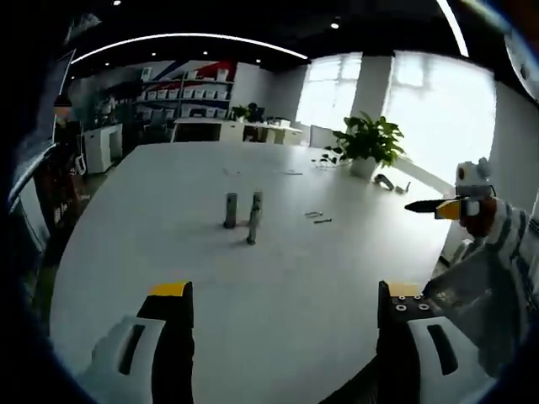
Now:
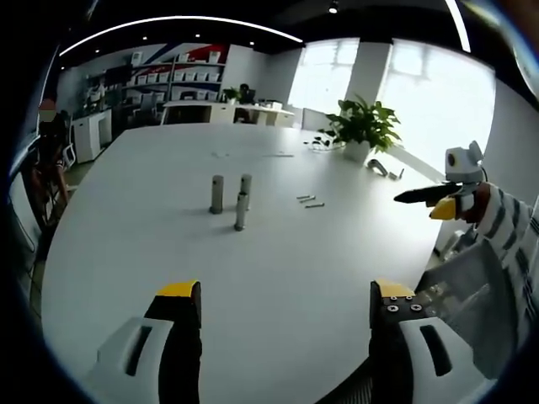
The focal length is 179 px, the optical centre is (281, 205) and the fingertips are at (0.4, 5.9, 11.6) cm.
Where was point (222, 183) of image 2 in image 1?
[236, 200]
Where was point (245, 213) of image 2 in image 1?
[256, 227]
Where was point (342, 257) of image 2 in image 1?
[349, 269]
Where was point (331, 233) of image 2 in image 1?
[338, 246]
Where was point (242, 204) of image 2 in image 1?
[255, 219]
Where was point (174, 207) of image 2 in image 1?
[188, 222]
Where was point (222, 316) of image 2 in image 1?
[230, 322]
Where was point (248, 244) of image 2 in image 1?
[259, 257]
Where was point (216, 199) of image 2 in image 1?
[229, 215]
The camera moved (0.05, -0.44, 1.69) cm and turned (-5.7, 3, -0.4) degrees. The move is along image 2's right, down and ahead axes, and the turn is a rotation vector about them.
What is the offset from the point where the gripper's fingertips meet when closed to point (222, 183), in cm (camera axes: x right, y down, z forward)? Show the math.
Same point in image 1: (236, 200)
Lens distortion: small
Without the rotation = (236, 200) rotated by (5.7, -3, 0.4) degrees = (226, 182)
Parallax in x = 226 − 222 = 4 px, too small to triangulate
Depth by eye ≈ 27.6 cm
Right of the camera ≈ -9.6 cm
Down from the camera ≈ -3.7 cm
Offset = (right, down, depth) − fingertips = (-9.6, -3.7, 27.6) − (0.4, 5.9, 11.6) = (-10.0, -9.6, 16.0) cm
Between the fingers? no
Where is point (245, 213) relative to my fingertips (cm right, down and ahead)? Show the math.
Same point in image 1: (256, 227)
Lens distortion: small
Without the rotation = (256, 227) rotated by (5.7, -3, 0.4) degrees = (246, 209)
Parallax in y = 209 − 213 = -4 px, too small to triangulate
Depth by eye ≈ 26.9 cm
Right of the camera ≈ -5.7 cm
Down from the camera ≈ 1.2 cm
Offset = (right, down, depth) − fingertips = (-5.7, 1.2, 26.9) − (0.4, 5.9, 11.6) = (-6.1, -4.7, 15.3) cm
Between the fingers? no
